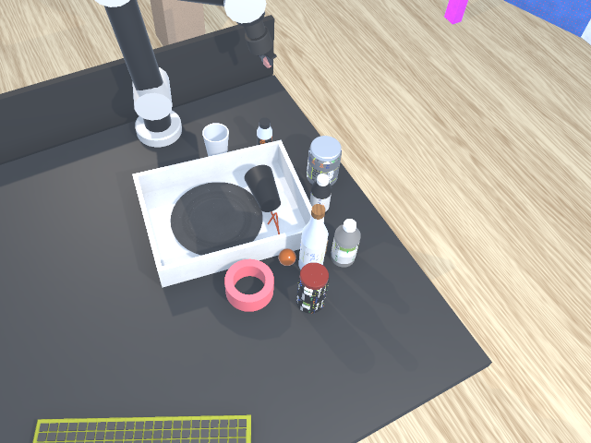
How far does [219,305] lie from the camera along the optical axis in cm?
137.4

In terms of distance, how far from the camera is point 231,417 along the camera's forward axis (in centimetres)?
121.3

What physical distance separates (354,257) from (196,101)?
0.707 meters

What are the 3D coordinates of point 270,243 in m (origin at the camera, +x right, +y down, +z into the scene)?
(-0.061, 0.052, 1.401)

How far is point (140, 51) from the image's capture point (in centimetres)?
140.1

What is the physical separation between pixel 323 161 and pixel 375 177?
1.225m

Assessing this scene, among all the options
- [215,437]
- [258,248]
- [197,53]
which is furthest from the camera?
[197,53]

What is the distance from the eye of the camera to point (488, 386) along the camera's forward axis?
7.048 ft

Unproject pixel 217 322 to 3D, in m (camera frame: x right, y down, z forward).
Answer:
(-0.180, 0.233, 1.348)

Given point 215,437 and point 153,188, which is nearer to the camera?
point 215,437

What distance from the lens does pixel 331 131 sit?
9.314 feet

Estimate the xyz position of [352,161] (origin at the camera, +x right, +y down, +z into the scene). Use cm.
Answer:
(26.6, -28.3, 273.8)

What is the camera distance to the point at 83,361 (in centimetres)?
127.9

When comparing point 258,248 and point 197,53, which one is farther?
point 197,53

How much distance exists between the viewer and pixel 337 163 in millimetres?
1524

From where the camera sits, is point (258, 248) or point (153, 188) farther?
point (153, 188)

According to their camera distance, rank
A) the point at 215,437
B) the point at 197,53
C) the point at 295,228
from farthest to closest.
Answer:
the point at 197,53
the point at 295,228
the point at 215,437

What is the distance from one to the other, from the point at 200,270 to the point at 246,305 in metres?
0.144

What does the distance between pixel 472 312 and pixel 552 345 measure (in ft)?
1.049

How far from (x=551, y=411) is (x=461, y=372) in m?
1.029

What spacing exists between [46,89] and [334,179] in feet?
2.570

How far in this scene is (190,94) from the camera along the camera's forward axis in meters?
1.767

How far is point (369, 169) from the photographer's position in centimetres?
271.4
